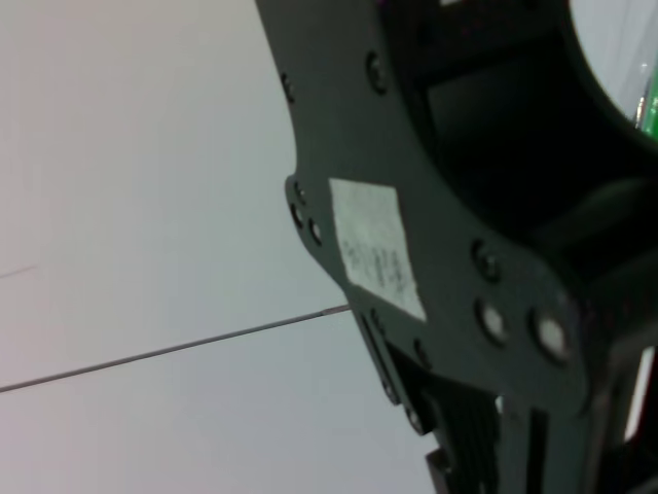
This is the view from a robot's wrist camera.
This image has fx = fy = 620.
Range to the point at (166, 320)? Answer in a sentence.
It's roughly 47.4 cm from the lens.

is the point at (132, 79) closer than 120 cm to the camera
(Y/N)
Y.

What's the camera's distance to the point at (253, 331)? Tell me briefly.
About 46.9 cm.

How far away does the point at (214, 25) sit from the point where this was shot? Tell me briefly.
Looks like 52.6 cm.

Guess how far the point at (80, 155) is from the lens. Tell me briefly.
Approximately 50.7 cm.

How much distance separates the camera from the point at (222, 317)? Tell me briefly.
Approximately 47.1 cm.

